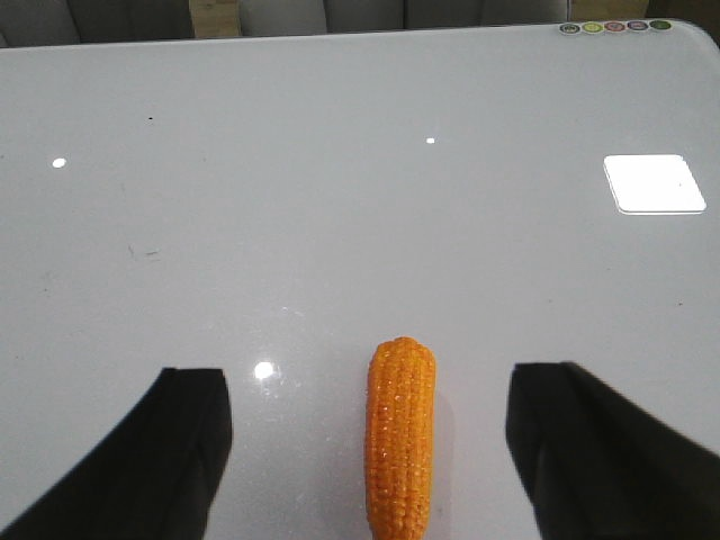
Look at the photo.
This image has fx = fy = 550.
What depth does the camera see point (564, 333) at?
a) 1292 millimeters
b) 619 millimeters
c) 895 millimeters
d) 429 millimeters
d) 429 millimeters

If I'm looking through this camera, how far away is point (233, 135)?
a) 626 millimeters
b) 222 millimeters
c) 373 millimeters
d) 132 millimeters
a) 626 millimeters

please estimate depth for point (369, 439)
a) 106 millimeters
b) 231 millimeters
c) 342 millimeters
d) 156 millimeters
c) 342 millimeters

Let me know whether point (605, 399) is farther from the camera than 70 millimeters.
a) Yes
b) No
a) Yes

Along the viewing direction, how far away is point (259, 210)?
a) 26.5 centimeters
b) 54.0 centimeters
b) 54.0 centimeters

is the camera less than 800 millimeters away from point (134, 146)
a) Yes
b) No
a) Yes

